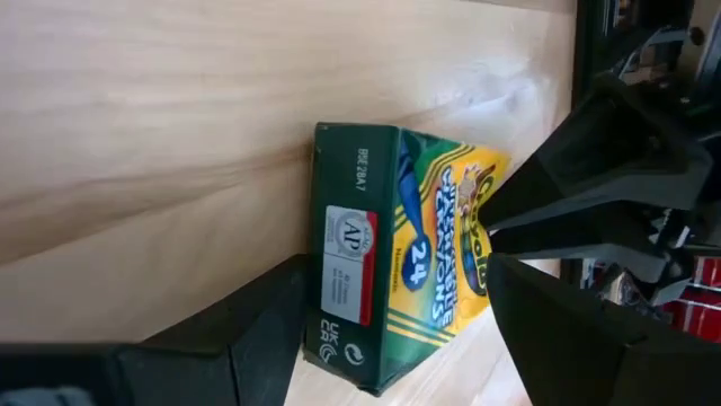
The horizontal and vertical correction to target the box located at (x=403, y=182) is 0.00 m to the right and 0.03 m up.
